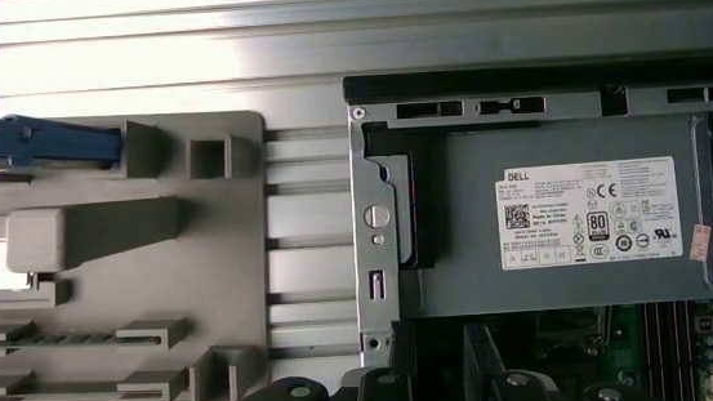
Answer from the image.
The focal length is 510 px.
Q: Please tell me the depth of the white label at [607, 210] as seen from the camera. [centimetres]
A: The camera is 21.6 centimetres from the white label at [607, 210].
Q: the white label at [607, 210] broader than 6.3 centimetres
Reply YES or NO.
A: NO
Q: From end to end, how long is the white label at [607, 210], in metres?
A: Maybe 0.077 metres.
